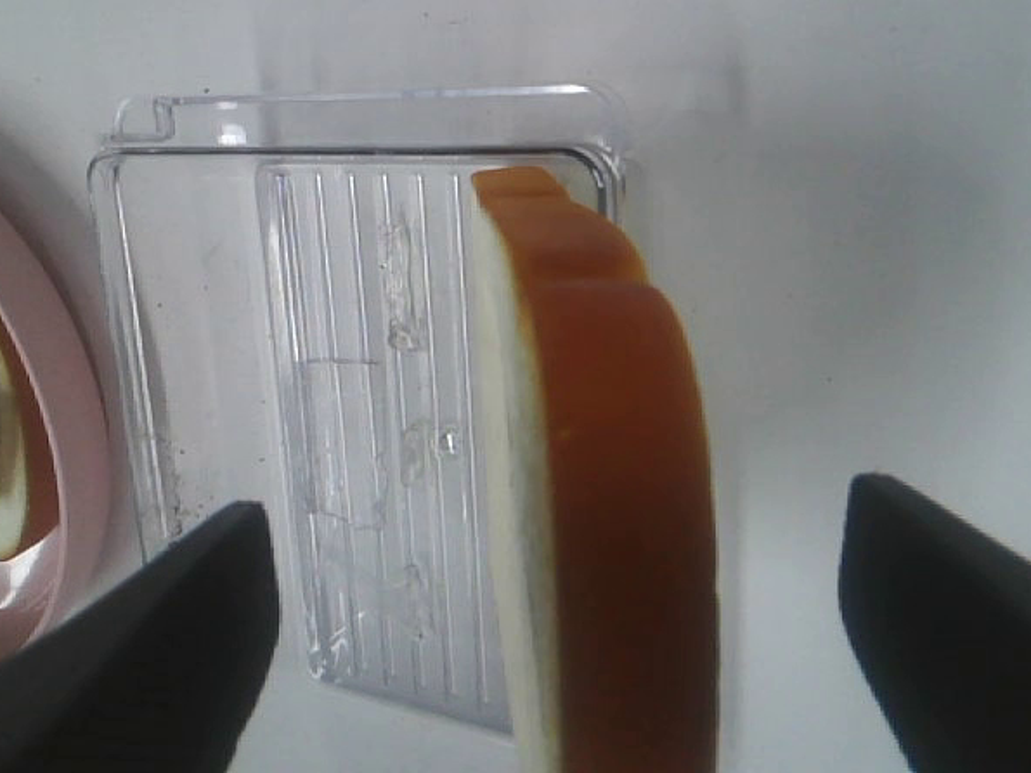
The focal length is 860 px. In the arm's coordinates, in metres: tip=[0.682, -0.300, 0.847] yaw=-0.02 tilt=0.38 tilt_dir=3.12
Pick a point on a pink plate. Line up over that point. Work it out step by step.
Pink plate: at (35, 586)
Going straight down, the gripper lands at: (694, 308)
Offset right in the image ≈ -0.235 m
Offset up in the image ≈ -0.140 m
Image right, in the arm's axes = (cos(yaw), sin(yaw)) = (cos(-0.02), sin(-0.02)) = (1.000, -0.020)
Image up, in the arm's axes = (-sin(yaw), cos(yaw)) = (0.020, 1.000)
Move = offset right × image right + offset up × image up = -0.235 × (1.000, -0.020) + (-0.140) × (0.020, 1.000) = (-0.238, -0.135) m
Target = tip + move = (0.682, -0.300) + (-0.238, -0.135) = (0.444, -0.435) m
Length of the move = √((-0.238)² + (-0.135)²) = 0.274 m
Lined up before the move (within 0.02 m)? 0.274 ≥ 0.02, so no
